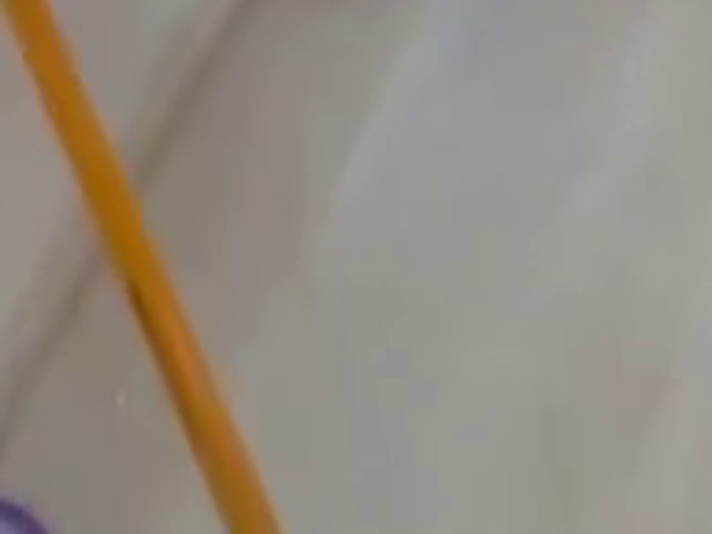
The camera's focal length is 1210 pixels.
(1) camera to the spot at (309,476) distance pls
(A) 21 cm
(B) 10 cm
Solution: (A)
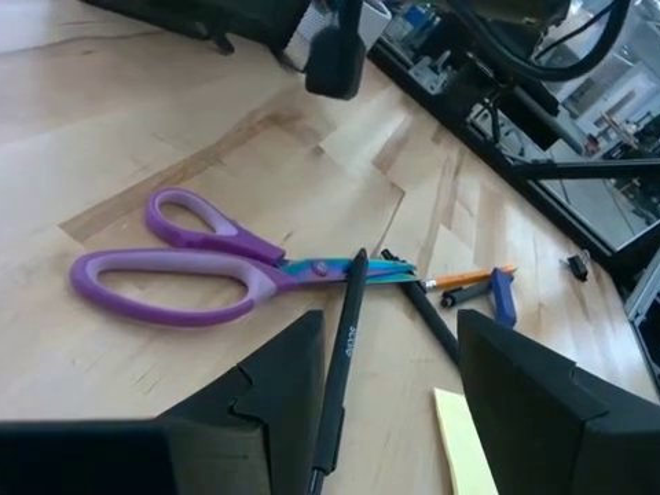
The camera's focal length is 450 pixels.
(2) camera to the spot at (263,244) distance pls
(A) 86 cm
(B) 37 cm
(C) 25 cm
(D) 57 cm
Solution: (C)
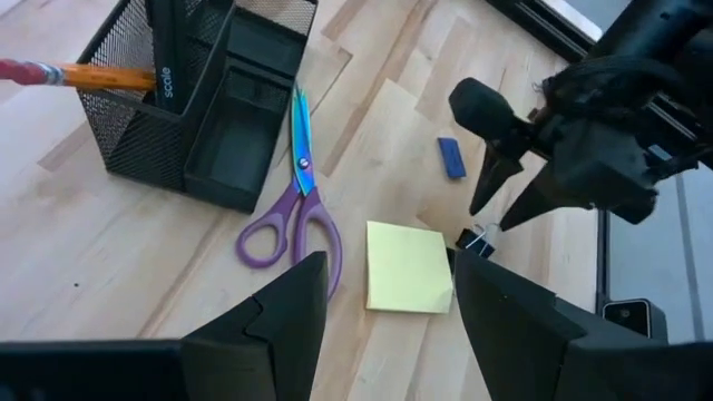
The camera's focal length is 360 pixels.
(3) camera to the spot at (425,197) distance pls
(A) 14 cm
(B) 36 cm
(C) 23 cm
(D) 56 cm
Solution: (B)
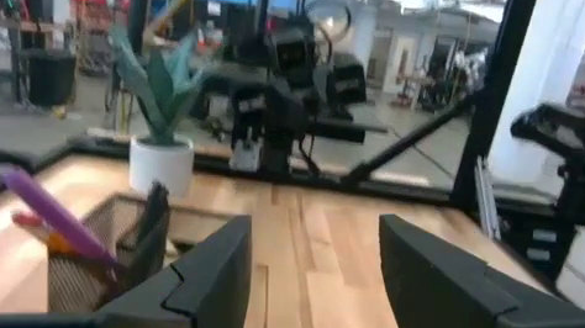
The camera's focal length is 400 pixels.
(4) camera to the spot at (477,299) distance pls
(A) 39 cm
(B) 12 cm
(C) 21 cm
(D) 6 cm
Solution: (D)
